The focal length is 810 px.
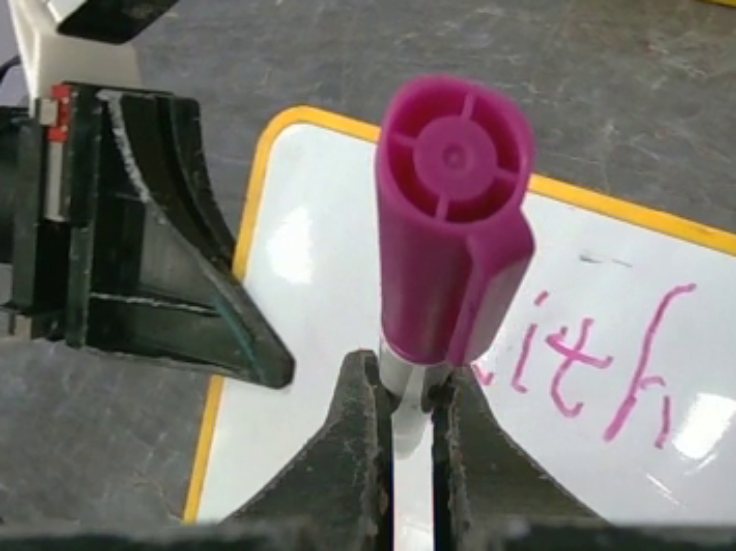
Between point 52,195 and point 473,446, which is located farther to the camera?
point 52,195

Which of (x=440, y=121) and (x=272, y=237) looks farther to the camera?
(x=272, y=237)

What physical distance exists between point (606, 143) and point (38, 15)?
0.955ft

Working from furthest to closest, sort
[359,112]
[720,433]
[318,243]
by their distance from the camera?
1. [359,112]
2. [318,243]
3. [720,433]

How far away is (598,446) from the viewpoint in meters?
0.248

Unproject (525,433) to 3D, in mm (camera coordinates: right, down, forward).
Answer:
(51, 51, 260)

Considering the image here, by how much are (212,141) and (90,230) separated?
264 mm

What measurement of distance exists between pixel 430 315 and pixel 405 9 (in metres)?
0.516

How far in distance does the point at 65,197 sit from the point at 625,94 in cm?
31.0

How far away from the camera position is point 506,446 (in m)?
0.105

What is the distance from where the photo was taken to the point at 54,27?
295mm

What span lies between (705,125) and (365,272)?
0.244 m

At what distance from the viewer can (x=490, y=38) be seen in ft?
1.703

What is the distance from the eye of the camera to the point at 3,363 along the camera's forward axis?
519mm

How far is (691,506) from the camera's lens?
0.765 ft

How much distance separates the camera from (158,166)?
12.24 inches

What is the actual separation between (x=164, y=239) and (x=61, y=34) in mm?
82

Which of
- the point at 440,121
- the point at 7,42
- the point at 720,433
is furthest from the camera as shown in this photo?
the point at 7,42

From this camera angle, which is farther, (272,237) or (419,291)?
(272,237)

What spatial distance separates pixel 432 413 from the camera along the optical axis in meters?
0.130

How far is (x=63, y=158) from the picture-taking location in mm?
297

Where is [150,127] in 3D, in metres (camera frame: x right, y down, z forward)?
(-0.081, -0.056, 0.311)

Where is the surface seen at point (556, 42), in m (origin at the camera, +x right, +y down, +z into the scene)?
(0.117, -0.145, 0.496)
